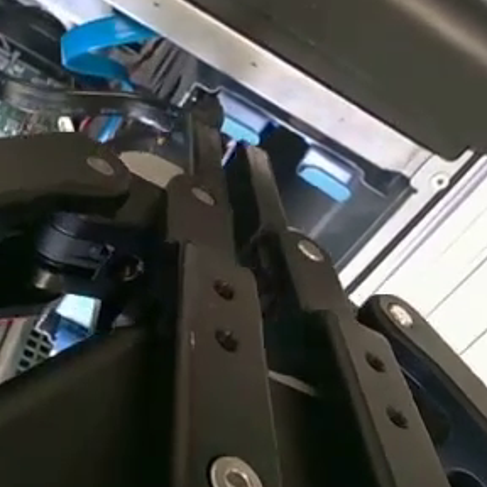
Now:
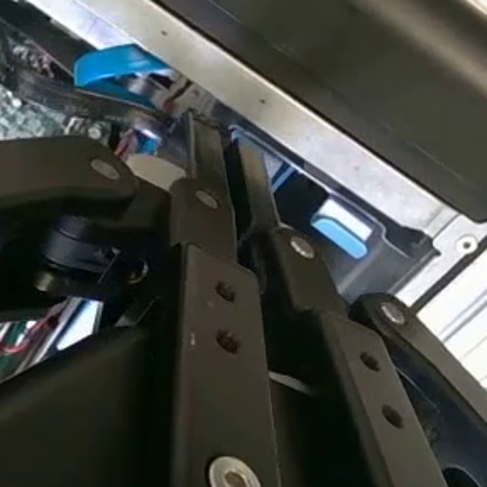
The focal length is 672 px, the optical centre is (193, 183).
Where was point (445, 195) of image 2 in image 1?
[421, 138]
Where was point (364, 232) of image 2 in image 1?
[344, 177]
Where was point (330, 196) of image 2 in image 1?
[312, 147]
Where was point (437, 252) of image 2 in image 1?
[413, 190]
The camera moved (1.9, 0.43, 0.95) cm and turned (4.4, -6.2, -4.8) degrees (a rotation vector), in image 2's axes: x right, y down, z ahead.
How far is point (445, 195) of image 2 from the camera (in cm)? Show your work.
In image 1: (421, 138)
Lens distortion: small
Without the rotation = (421, 138) rotated by (-4.4, 6.2, 4.8) degrees = (506, 212)
Parallax in x = 506 - 445 = 61 px
Pixels from centre = 506 - 193 = 313 px
Depth = (focal length · move right - pixels from centre · move ahead) / parallax = (672 · 1.9 - 313 · 0.95) / 61 = (1276.8 - 297.35) / 61 = 979.45 / 61 = 16.1 cm
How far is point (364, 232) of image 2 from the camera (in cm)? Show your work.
In image 1: (344, 177)
Lens distortion: small
Without the rotation = (344, 177) rotated by (-4.4, 6.2, 4.8) degrees = (421, 246)
Parallax in x = 421 - 364 = 57 px
Pixels from centre = 421 - 193 = 228 px
Depth = (focal length · move right - pixels from centre · move ahead) / parallax = (672 · 1.9 - 228 · 0.95) / 57 = (1276.8 - 216.6) / 57 = 1060.2 / 57 = 18.6 cm
